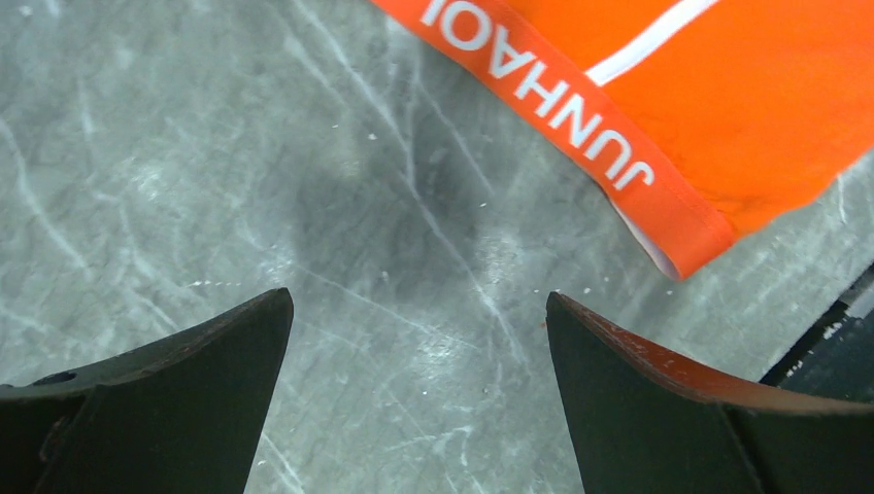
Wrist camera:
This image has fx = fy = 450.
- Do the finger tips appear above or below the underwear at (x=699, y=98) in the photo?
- Below
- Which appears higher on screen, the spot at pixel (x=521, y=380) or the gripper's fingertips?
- The gripper's fingertips
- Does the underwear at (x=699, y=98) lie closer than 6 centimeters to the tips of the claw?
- No
